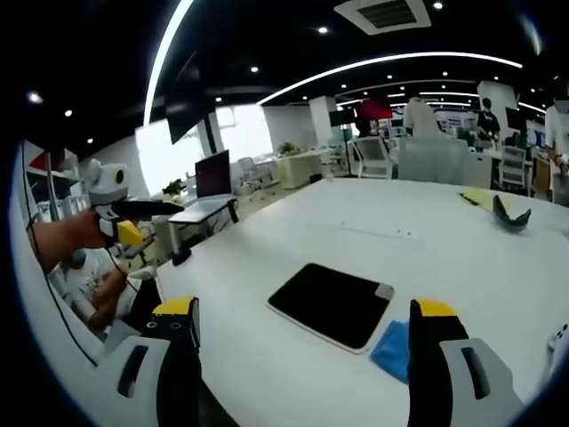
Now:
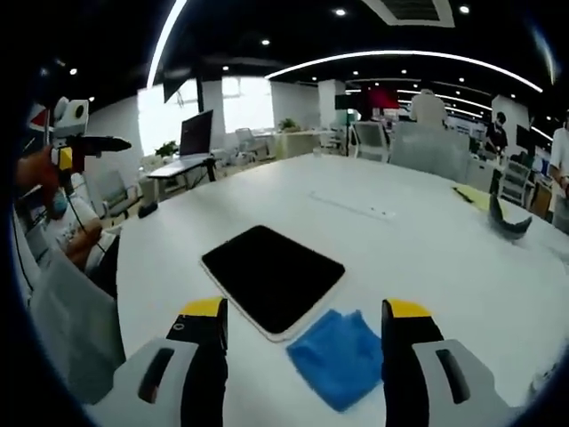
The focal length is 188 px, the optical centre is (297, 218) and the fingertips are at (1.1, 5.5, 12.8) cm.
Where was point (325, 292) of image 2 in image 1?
[385, 308]
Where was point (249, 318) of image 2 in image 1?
[333, 341]
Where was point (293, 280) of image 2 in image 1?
[357, 305]
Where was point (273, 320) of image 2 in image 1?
[353, 339]
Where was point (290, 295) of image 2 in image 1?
[359, 317]
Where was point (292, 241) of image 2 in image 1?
[342, 273]
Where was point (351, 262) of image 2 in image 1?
[396, 282]
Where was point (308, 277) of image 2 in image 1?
[367, 300]
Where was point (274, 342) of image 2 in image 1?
[358, 354]
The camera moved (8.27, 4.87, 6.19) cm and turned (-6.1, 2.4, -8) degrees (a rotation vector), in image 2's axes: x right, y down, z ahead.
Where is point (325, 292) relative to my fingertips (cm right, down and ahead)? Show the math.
In image 1: (385, 308)
Lens distortion: too large to triangulate
Depth ≈ 24.7 cm
Right of the camera ≈ 4.0 cm
Down from the camera ≈ 10.3 cm
Offset = (right, down, depth) - fingertips = (4.0, 10.3, 24.7) - (1.1, 5.5, 12.8) = (2.9, 4.8, 11.9) cm
Would closing now pinch that exact spot? no
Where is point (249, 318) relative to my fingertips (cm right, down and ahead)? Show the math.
In image 1: (333, 341)
Lens distortion: too large to triangulate
Depth ≈ 21.6 cm
Right of the camera ≈ -6.2 cm
Down from the camera ≈ 13.0 cm
Offset = (right, down, depth) - fingertips = (-6.2, 13.0, 21.6) - (1.1, 5.5, 12.8) = (-7.3, 7.5, 8.8) cm
Would closing now pinch that exact spot? no
